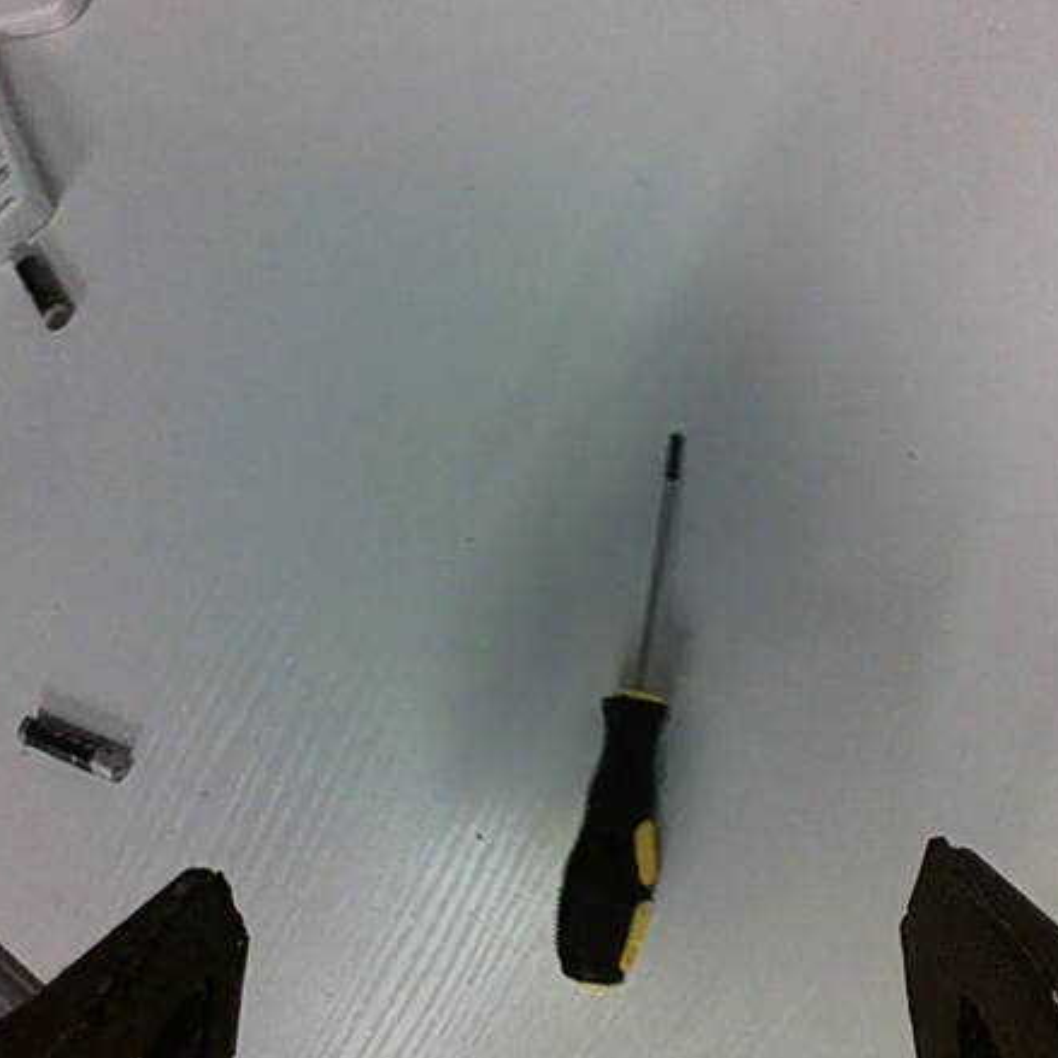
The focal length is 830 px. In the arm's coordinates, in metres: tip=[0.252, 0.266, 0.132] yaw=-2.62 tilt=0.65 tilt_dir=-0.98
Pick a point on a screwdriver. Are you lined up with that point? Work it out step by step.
Screwdriver: pixel (615, 859)
Where the gripper would land if it went straight down: (593, 778)
Offset right in the image ~ 0.006 m
Offset up in the image ~ -0.022 m
Image right, in the arm's axes = (cos(yaw), sin(yaw)) = (cos(-2.62), sin(-2.62)) = (-0.867, -0.498)
Image up, in the arm's axes = (-sin(yaw), cos(yaw)) = (0.498, -0.867)
Move = offset right * image right + offset up * image up = 0.006 * (-0.867, -0.498) + (-0.022) * (0.498, -0.867) = (-0.016, 0.016) m
Goal = tip + move = (0.252, 0.266) + (-0.016, 0.016) = (0.236, 0.282) m
Distance to move = sqrt((-0.016)**2 + 0.016**2) = 0.023 m
Lined up (within 0.02 m)? 0.023 >= 0.02, so no
